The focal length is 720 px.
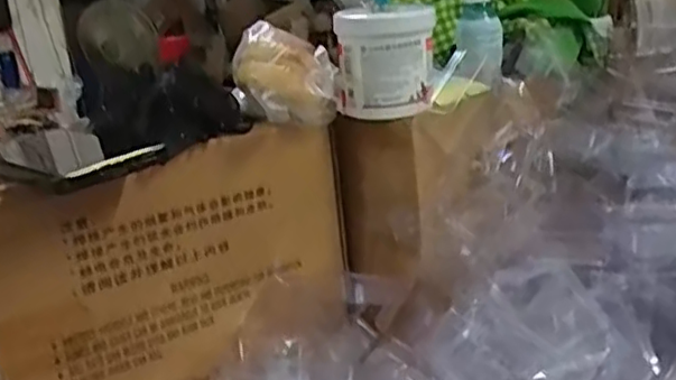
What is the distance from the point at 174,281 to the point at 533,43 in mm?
374

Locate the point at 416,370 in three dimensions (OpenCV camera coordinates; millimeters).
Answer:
(52, 121, 487)

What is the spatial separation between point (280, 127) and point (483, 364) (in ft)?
0.760

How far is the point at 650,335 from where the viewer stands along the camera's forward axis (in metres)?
0.547

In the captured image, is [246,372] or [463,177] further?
[463,177]

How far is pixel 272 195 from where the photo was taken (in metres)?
0.577

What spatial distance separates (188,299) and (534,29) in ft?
1.269

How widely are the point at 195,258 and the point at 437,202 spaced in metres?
0.192

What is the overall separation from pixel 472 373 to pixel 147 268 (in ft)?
0.788

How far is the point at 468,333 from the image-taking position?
491 mm

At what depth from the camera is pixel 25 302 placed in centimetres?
47.7

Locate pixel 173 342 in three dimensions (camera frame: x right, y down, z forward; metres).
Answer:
(-0.124, 0.115, 0.546)

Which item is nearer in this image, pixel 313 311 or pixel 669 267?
pixel 669 267

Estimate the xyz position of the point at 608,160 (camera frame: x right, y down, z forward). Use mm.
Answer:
(219, -24, 590)

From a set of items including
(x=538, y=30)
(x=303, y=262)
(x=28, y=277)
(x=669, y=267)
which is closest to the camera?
(x=28, y=277)

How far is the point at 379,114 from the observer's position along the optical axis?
0.571 metres

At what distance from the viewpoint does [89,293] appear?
1.659 ft

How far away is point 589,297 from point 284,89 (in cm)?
27.2

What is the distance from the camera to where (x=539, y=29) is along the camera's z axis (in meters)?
0.661

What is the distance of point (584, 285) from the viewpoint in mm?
533

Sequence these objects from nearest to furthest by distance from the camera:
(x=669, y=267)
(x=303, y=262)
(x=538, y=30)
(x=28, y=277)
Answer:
(x=28, y=277), (x=669, y=267), (x=303, y=262), (x=538, y=30)

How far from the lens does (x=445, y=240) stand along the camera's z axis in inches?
22.58

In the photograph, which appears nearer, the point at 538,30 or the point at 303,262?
the point at 303,262
